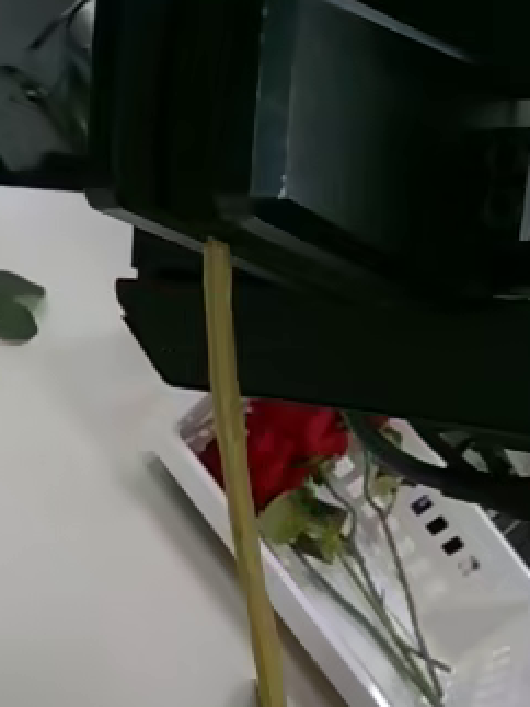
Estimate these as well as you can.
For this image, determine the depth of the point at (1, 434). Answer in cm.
55.8 centimetres
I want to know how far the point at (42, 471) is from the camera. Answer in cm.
56.7 centimetres
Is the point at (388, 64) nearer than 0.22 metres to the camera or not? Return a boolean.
true
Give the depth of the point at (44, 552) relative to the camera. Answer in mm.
516 millimetres
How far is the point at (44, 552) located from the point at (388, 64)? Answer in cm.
45.0 centimetres
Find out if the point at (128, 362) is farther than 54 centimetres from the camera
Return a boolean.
true
